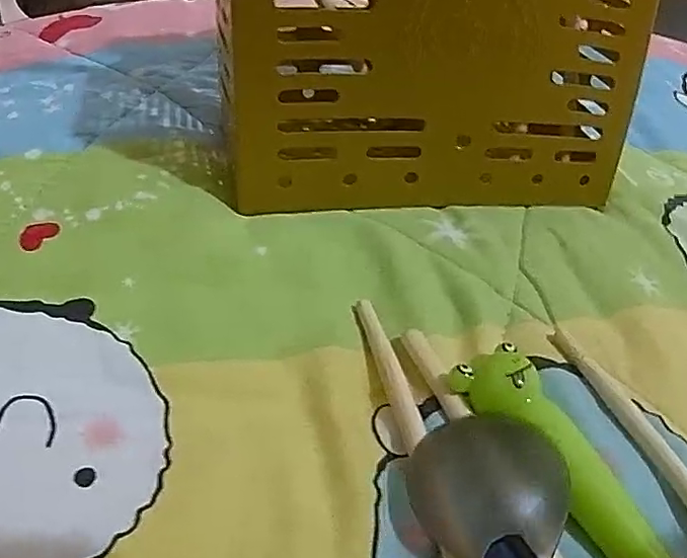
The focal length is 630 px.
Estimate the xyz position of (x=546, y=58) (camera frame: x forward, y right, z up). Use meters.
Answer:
(0.197, 0.071, 0.076)

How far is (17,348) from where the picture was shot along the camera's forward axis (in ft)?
0.50

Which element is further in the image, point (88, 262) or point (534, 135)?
point (534, 135)

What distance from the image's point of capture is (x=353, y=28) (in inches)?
7.04

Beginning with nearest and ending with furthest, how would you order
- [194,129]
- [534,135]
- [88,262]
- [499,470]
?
1. [499,470]
2. [88,262]
3. [534,135]
4. [194,129]

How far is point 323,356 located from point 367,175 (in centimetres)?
7.5

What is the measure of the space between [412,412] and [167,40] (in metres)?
0.26

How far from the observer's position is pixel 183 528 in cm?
12.2

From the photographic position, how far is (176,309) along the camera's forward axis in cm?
17.2

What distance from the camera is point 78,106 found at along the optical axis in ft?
0.84

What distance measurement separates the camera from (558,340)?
0.17 metres

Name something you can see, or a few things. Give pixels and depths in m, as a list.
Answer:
- cartoon blanket (121, 254): 0.187 m
- green frog-handled knife (577, 476): 0.132 m
- gold slotted utensil holder (437, 29): 0.184 m
- metal spoon (485, 482): 0.125 m

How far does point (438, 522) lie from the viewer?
0.12 m

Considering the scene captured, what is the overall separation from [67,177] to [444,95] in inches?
5.41

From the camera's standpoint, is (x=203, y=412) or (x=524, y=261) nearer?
(x=203, y=412)

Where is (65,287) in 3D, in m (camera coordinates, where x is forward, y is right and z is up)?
(0.174, -0.082, -0.001)

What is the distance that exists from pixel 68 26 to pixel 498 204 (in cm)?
28.2

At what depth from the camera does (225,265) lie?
0.19 meters
